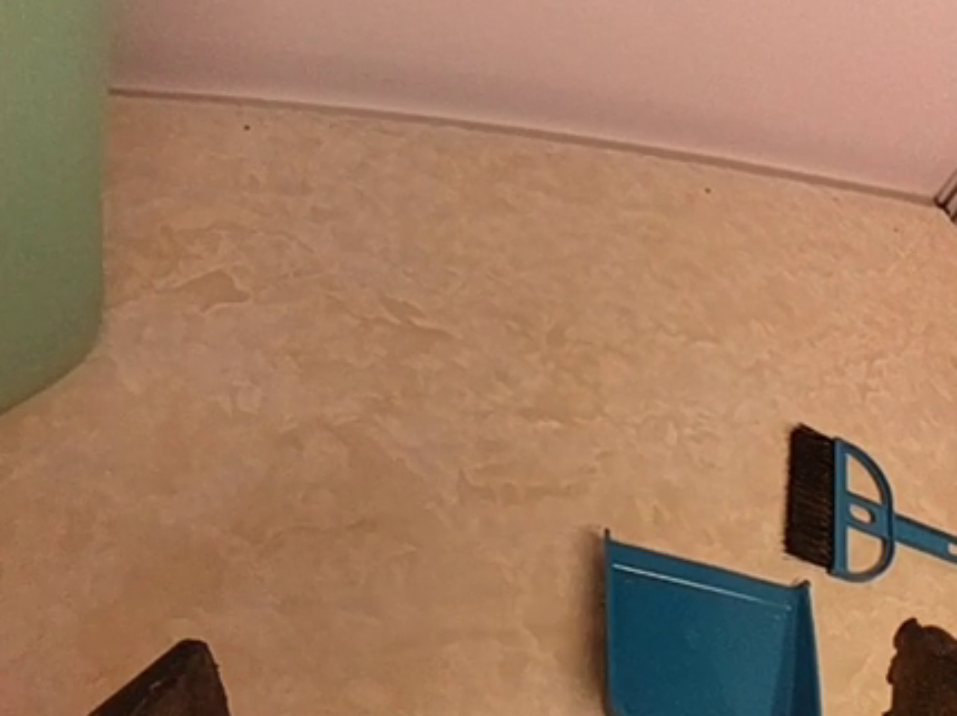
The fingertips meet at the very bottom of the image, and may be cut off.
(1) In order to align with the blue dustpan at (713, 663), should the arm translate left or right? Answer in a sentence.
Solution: Compared with the jaws, the blue dustpan at (713, 663) is off to the right.
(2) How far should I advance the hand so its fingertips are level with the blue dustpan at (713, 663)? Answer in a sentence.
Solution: The forward distance from the fingertips along the approach axis to the blue dustpan at (713, 663) is 180 millimetres.
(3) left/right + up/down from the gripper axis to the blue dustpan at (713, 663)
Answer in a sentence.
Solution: The alignment correction needed for the blue dustpan at (713, 663) in the tool frame is 82 millimetres right and 235 millimetres down.
